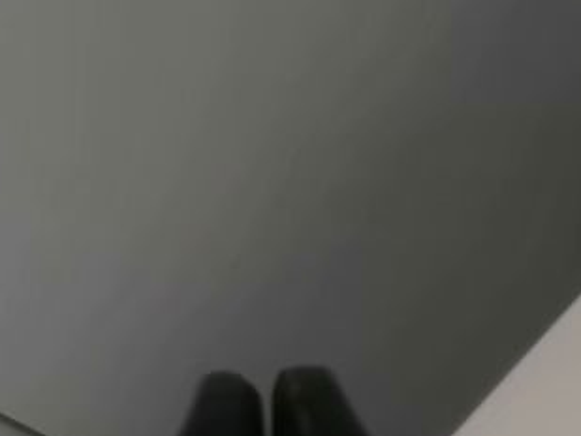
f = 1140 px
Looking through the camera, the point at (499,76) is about 59 cm away.
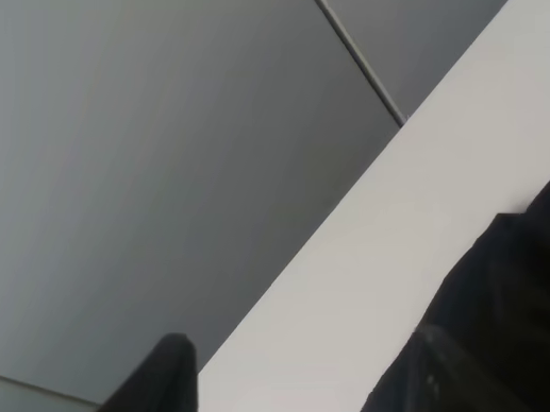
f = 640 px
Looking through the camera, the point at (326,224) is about 45 cm away.
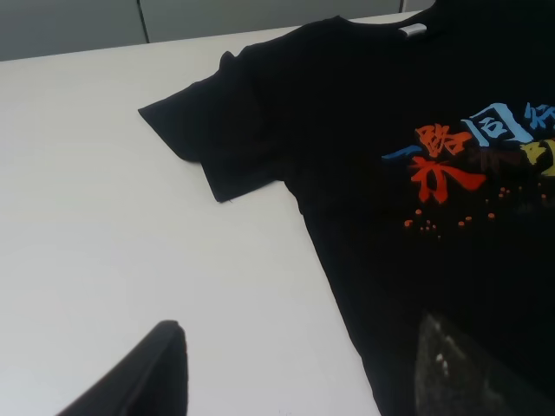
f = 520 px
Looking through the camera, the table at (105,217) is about 47 cm away.
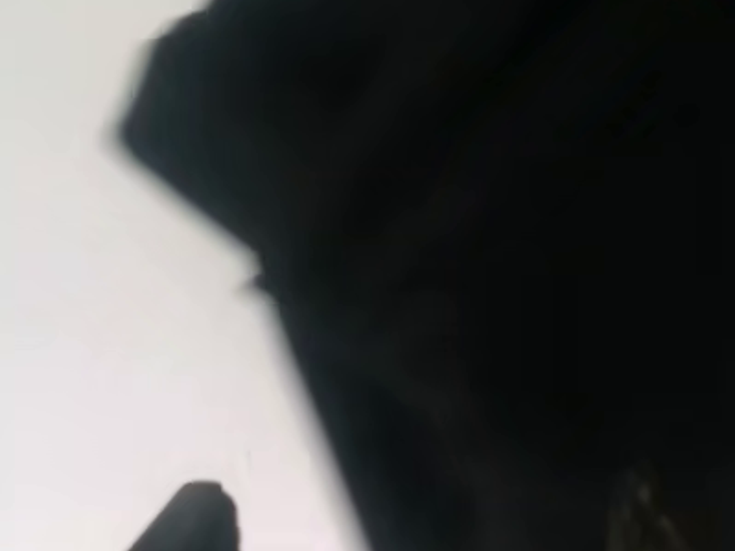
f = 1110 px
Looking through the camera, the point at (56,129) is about 25 cm away.
